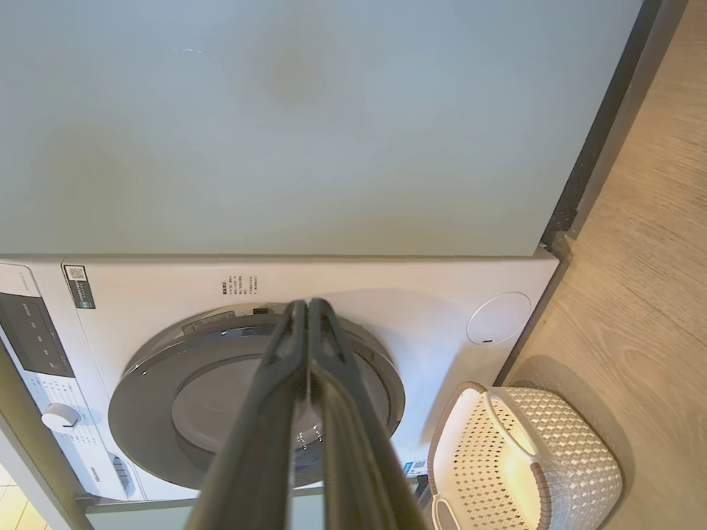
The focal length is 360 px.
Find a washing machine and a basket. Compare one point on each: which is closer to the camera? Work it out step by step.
Washing machine: pixel (134, 333), depth ≈ 48.1 cm
Basket: pixel (491, 481), depth ≈ 66.6 cm
Depths: 48.1 < 66.6
Closer: washing machine
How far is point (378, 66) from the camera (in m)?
0.356
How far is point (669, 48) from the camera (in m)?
0.404
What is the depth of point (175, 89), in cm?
34.0
